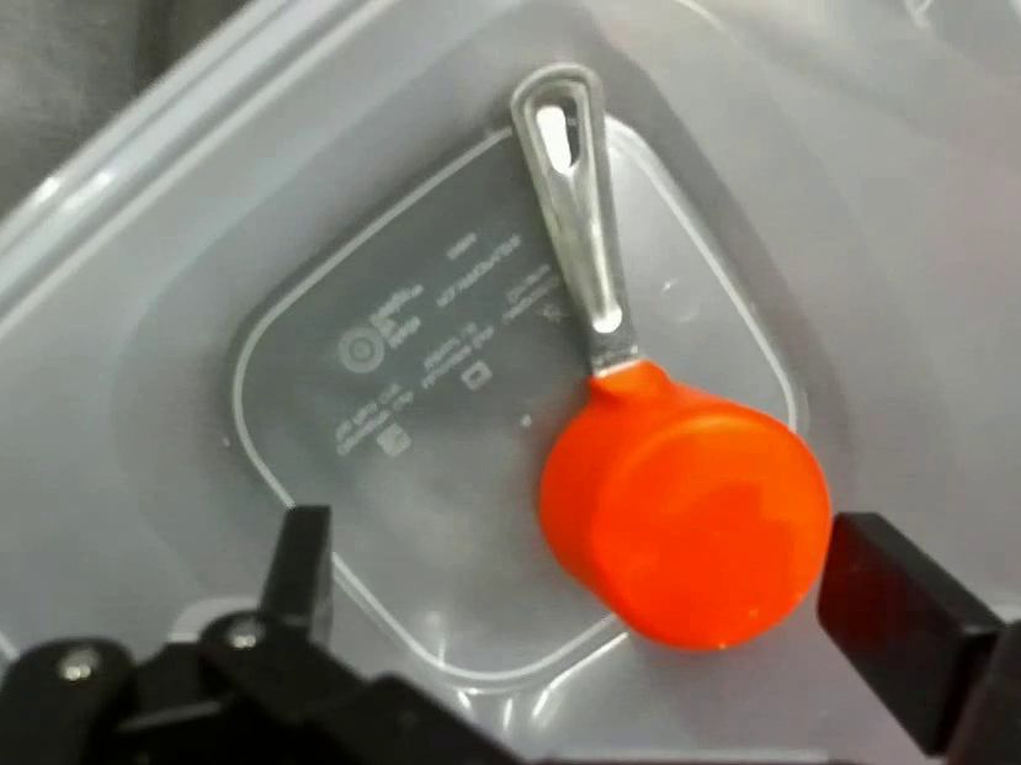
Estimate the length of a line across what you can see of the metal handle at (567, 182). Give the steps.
Actual span ≈ 6.8 cm
Endpoints: (551, 64), (594, 373)
Span in pixels = √((594 - 551)² + (373 - 64)²) = 312 px
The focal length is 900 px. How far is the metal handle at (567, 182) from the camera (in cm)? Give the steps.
Distance from the camera = focal length × actual span / span in pixels = 900 × 6.8 / 312 = 19.6 cm
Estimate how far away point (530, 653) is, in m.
0.226
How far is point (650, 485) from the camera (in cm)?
17.8
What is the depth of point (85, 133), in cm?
18.8
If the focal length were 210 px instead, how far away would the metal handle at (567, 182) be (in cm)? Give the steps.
Distance from the camera = focal length × actual span / span in pixels = 210 × 6.8 / 312 = 4.6 cm
